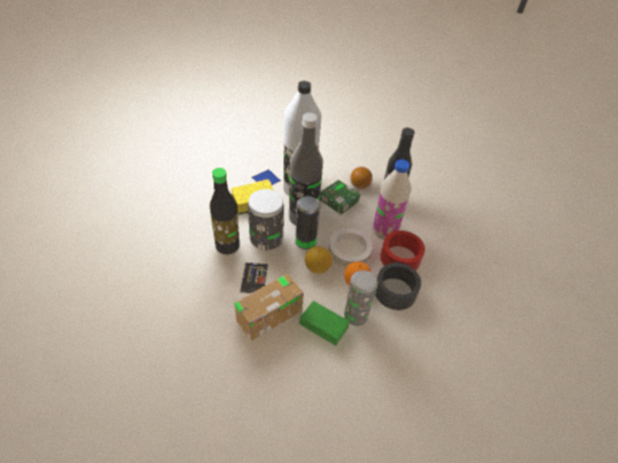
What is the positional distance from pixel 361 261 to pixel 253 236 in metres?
0.26

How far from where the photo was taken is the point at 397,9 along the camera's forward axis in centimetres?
205.6

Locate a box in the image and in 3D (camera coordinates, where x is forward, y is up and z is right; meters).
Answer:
(339, 196), at (1.242, 0.090, 0.079)

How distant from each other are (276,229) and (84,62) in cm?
104.8

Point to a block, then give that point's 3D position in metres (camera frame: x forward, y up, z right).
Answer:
(323, 322), at (0.988, -0.189, 0.030)

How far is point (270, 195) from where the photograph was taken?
108.7 centimetres

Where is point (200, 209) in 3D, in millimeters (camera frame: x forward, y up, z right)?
(1224, 57, -278)

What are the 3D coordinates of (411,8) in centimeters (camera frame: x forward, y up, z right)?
(207.1, 95.0, 43.4)

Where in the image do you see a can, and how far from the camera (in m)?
(360, 297), 0.938 m

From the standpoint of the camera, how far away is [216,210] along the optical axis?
102.5cm

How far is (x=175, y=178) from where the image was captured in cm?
129.5

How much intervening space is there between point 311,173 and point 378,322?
35.9 centimetres

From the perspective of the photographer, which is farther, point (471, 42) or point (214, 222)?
point (471, 42)

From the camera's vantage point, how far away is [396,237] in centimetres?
115.0

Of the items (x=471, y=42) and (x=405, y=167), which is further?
(x=471, y=42)

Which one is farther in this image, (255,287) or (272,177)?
(272,177)

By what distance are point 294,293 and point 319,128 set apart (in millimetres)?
400

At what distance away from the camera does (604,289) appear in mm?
1124

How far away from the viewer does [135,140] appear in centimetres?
139.0

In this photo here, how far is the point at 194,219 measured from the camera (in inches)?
47.23
